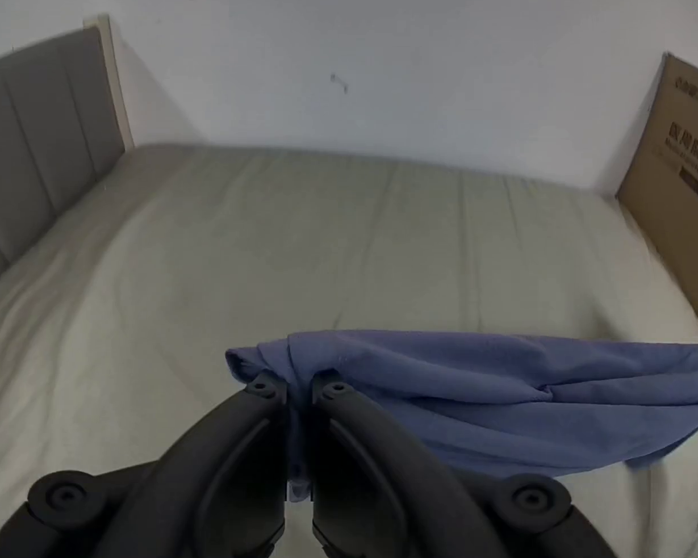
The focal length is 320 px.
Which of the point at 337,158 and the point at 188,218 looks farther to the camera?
the point at 337,158

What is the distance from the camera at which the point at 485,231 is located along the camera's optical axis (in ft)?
1.888

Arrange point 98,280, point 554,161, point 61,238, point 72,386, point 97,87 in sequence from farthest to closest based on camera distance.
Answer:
point 554,161 → point 97,87 → point 61,238 → point 98,280 → point 72,386

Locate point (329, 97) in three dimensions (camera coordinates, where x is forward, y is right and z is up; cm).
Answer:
(66.3, -3.5, 41.6)

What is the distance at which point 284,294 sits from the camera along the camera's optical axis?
1.392 ft

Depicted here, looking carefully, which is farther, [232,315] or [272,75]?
[272,75]

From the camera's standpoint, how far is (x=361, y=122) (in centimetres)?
70.8

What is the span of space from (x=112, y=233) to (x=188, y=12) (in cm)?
53.3

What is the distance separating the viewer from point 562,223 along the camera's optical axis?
632 millimetres

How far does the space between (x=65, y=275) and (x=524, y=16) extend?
1.044 metres

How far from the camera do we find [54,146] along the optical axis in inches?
17.03

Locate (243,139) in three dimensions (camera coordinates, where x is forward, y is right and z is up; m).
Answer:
(0.737, -0.264, 0.355)

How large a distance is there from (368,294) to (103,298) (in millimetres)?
377

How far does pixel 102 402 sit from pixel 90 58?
2.452 feet

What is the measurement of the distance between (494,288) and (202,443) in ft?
1.583

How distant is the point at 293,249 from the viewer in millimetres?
485

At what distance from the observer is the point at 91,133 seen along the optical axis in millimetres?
536

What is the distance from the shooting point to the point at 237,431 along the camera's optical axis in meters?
0.073

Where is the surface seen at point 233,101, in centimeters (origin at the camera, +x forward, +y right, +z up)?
(66.4, -27.3, 42.8)

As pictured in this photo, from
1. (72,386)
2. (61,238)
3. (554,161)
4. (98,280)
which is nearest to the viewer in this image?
(72,386)

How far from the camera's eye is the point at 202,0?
18.62 inches

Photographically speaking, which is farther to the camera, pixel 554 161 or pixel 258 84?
pixel 554 161

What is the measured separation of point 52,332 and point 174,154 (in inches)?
21.62
